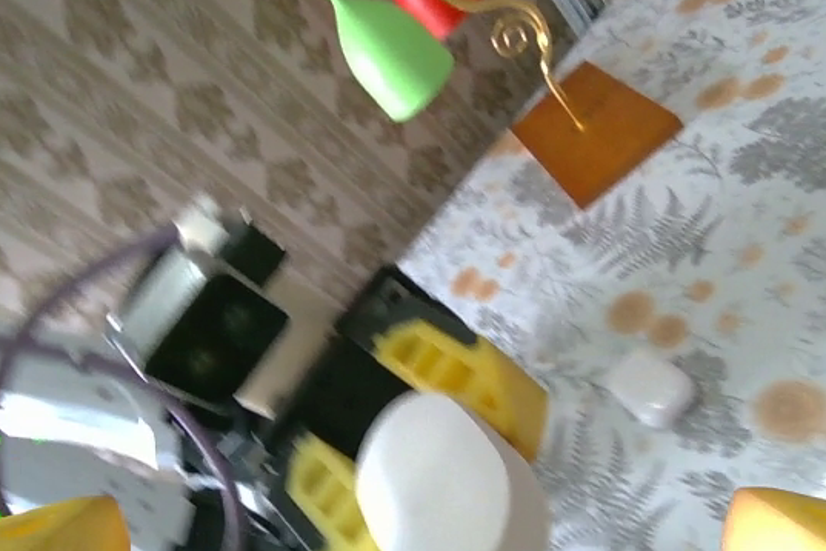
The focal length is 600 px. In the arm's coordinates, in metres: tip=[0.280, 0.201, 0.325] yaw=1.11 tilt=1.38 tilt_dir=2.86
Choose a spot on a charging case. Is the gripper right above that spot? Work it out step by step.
Charging case: at (649, 387)
Where the gripper would land: below the picture
Error right in the picture ≈ -0.039 m
Error up in the picture ≈ 0.224 m
Picture right, in the arm's axes = (cos(yaw), sin(yaw)) = (cos(1.11), sin(1.11)) = (0.445, 0.896)
Picture up, in the arm's axes = (-sin(yaw), cos(yaw)) = (-0.896, 0.445)
Move = error right × picture right + error up × picture up = -0.039 × (0.445, 0.896) + 0.224 × (-0.896, 0.445) = (-0.218, 0.065) m
Goal = tip + move = (0.280, 0.201) + (-0.218, 0.065) = (0.062, 0.266) m
Length of the move = √((-0.218)² + 0.065²) = 0.227 m
Lined up (within 0.02 m)? 0.227 ≥ 0.02, so no
